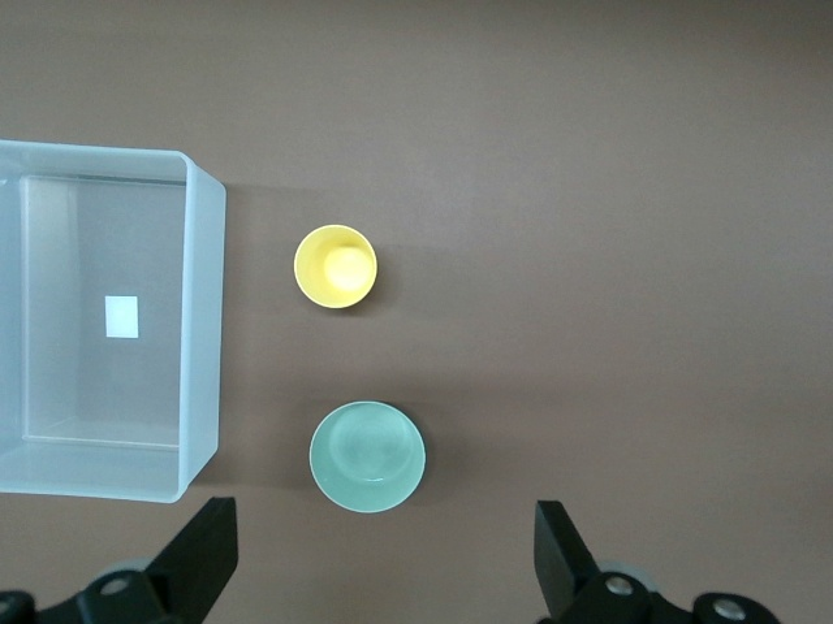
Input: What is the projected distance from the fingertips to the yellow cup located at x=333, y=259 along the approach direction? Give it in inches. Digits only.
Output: 15.4
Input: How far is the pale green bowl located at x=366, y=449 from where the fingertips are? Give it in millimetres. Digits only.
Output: 420
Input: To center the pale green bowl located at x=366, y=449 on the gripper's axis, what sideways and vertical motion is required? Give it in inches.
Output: 2.0 left, 4.8 down
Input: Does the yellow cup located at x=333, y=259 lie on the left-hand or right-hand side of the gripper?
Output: left
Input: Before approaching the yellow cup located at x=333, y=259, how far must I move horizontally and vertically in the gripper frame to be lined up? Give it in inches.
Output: 3.3 left, 3.6 up
